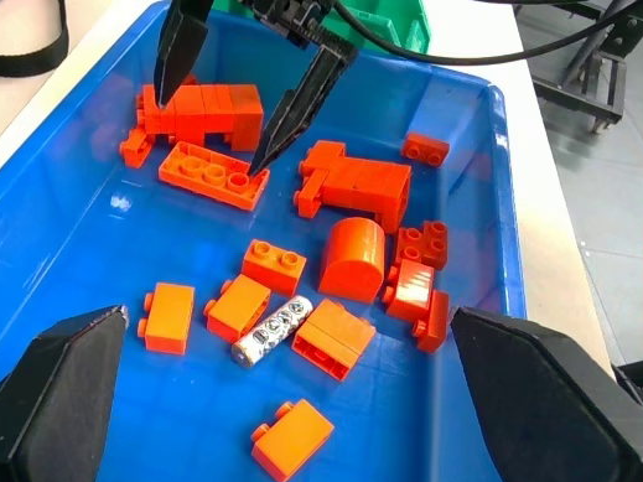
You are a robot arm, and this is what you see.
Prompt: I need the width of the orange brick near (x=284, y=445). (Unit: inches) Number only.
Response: 0.7

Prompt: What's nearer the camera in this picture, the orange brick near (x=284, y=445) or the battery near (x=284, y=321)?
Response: orange brick

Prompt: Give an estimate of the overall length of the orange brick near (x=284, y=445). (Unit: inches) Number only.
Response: 1.2

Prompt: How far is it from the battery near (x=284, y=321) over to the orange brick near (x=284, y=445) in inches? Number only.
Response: 2.3

